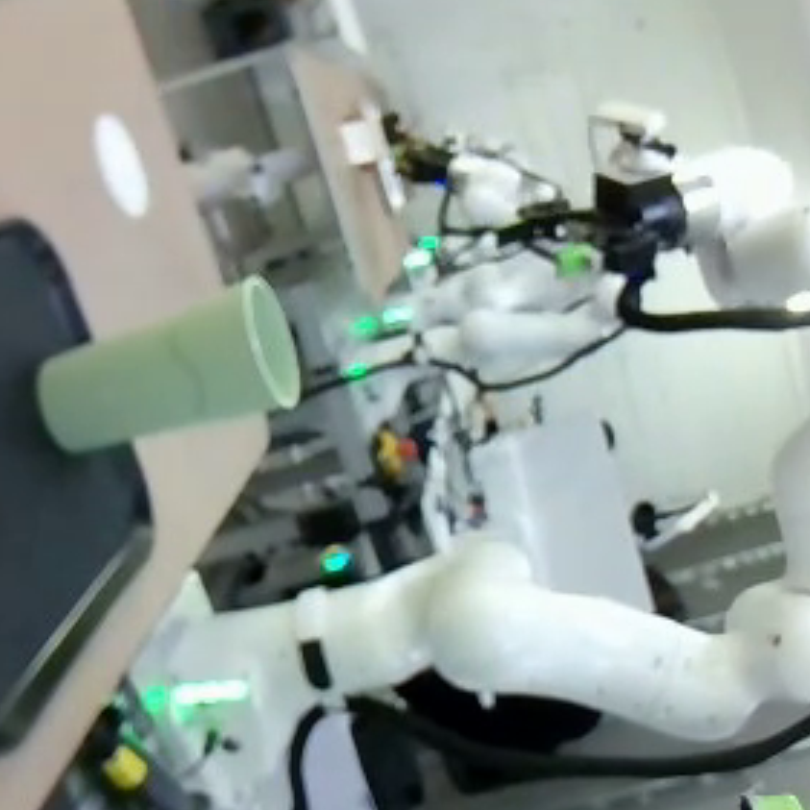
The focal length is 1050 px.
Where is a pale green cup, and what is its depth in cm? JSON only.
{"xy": [214, 361], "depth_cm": 64.5}
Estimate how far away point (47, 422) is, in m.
0.68
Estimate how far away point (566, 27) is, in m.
4.82
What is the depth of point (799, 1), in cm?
378.7
